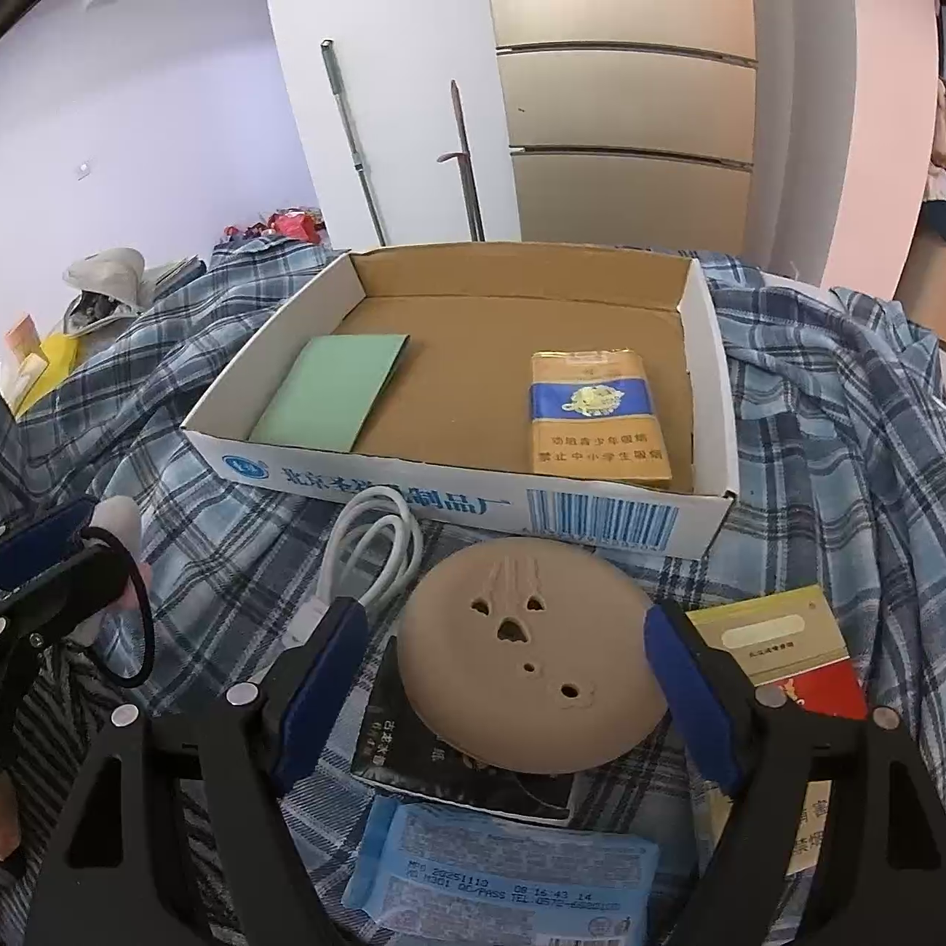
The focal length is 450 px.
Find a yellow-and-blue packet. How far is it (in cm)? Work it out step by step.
Pixel: (594, 422)
Opposite edges: (531, 420), (656, 416)
Apparent span = √((656 - 531)² + (420 - 416)²) = 125 px
True span ≈ 5.1 cm
Depth = focal length · true span / apparent span = 450 · 5.1 / 125 = 18.4 cm
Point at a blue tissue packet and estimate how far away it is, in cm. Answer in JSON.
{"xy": [549, 868], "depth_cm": 8.2}
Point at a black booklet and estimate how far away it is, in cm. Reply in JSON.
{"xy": [400, 753], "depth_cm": 10.6}
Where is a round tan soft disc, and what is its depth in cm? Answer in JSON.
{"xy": [522, 652], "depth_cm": 11.3}
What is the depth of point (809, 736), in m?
0.057
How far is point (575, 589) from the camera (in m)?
0.130
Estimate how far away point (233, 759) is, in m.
0.054
